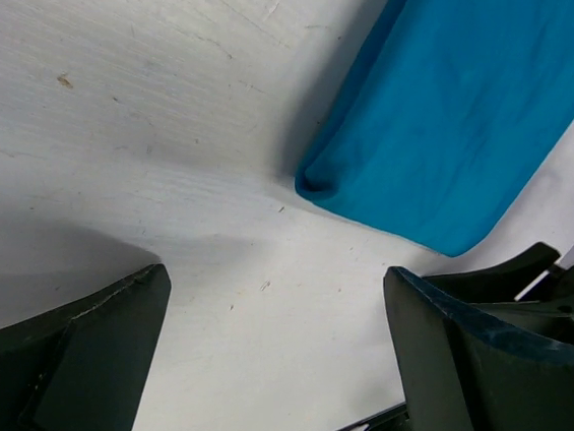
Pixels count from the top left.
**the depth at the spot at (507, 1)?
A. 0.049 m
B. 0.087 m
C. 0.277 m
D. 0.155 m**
D. 0.155 m

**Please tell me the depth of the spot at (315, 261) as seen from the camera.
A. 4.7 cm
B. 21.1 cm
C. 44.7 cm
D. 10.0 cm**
B. 21.1 cm

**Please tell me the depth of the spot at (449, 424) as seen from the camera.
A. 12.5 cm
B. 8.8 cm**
B. 8.8 cm

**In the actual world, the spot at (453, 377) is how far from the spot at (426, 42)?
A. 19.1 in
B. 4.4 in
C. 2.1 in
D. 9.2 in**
B. 4.4 in

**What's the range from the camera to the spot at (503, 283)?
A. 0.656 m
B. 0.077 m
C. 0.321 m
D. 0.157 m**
C. 0.321 m

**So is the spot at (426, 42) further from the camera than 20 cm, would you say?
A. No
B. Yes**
A. No

